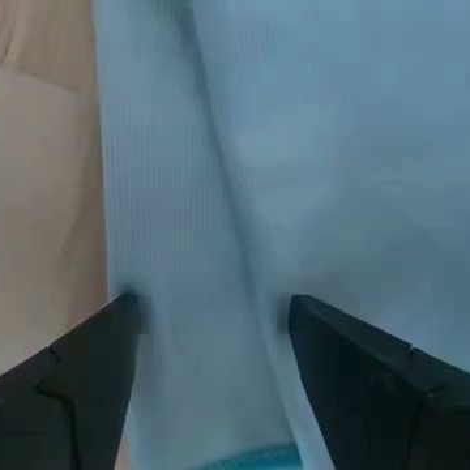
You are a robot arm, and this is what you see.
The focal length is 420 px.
Query: Relative to my fingertips, how far to the side is the cloth at x=347, y=136 in centimetres?
Result: right 3.3 cm
Query: Guess how far the cloth at x=347, y=136 is from the lens. Report lengths in centimetres.
Result: around 10.5 cm
Query: How much up or down, in end-effector terms, separates the jaws' aim from the cloth at x=347, y=136 in centimetres?
Result: up 4.3 cm
